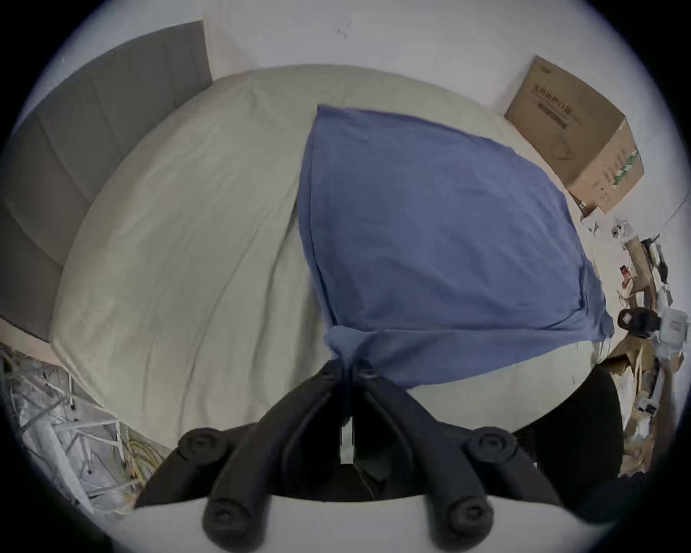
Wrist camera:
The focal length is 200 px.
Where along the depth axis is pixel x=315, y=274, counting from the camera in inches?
Approx. 6.7 inches
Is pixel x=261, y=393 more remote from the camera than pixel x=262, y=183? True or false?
False
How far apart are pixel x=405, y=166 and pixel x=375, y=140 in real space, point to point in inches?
Approx. 2.8 inches
